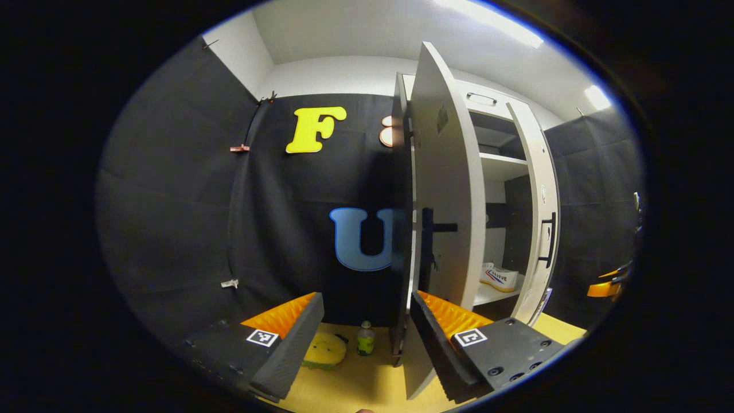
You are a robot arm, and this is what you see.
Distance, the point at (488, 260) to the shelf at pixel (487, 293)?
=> 12.3 inches
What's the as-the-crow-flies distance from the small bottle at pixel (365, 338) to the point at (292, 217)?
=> 24.3 inches
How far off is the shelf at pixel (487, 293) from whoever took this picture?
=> 15.2 inches
